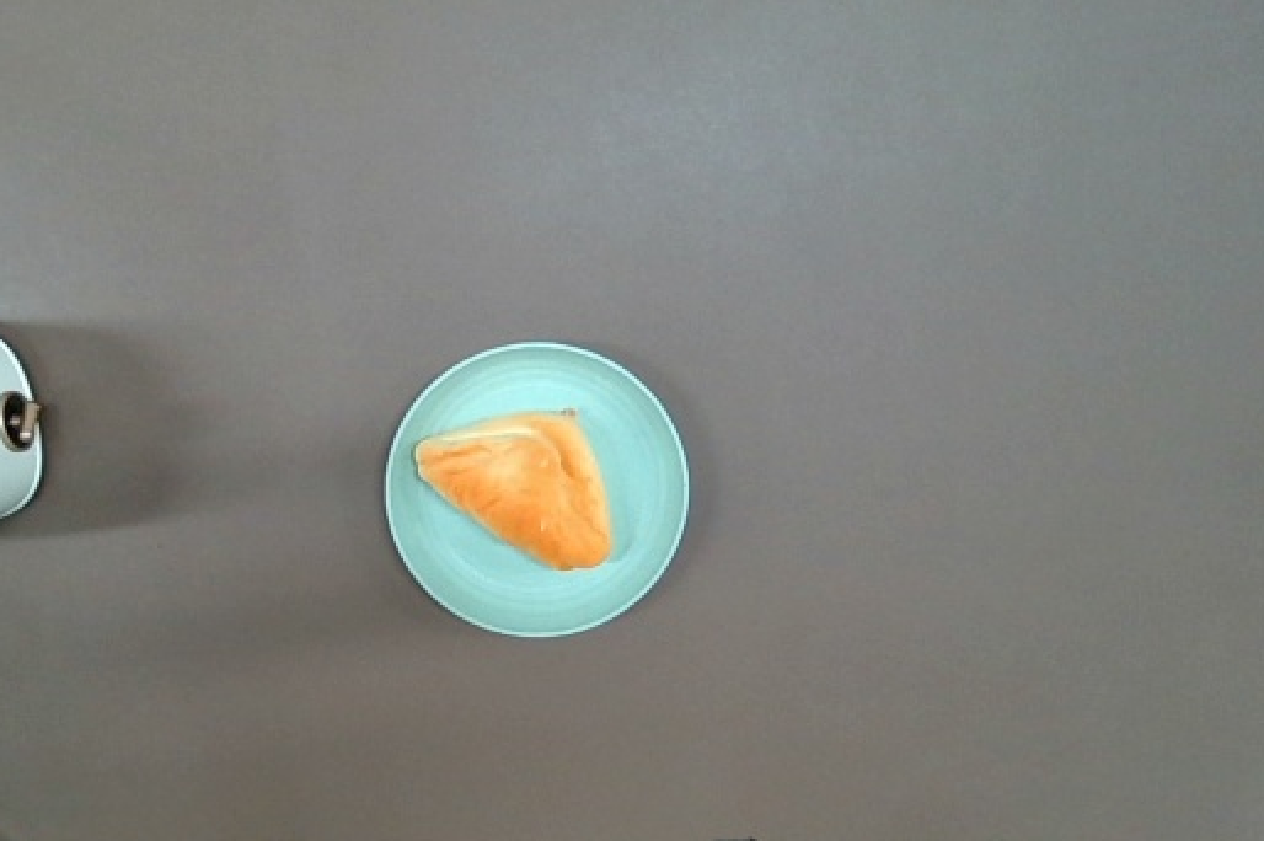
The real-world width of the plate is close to 20 centimeters.
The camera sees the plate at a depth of 65 centimeters.
